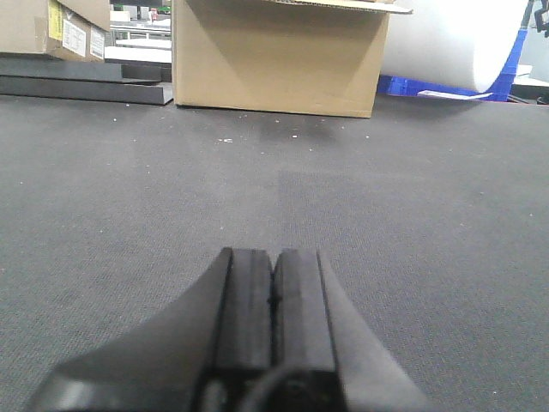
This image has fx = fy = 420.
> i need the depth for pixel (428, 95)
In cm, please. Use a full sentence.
The distance from the camera to pixel (428, 95) is 131.7 centimetres.
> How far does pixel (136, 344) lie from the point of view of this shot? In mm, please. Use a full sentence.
Pixel (136, 344) appears at a camera distance of 70 millimetres.
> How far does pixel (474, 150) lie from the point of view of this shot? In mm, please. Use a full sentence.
Seen from the camera, pixel (474, 150) lies at a depth of 765 millimetres.
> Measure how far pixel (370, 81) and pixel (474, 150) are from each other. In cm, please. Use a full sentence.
The direct distance between pixel (370, 81) and pixel (474, 150) works out to 27.5 centimetres.
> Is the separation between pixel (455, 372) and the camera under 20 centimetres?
no
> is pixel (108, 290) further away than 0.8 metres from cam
no
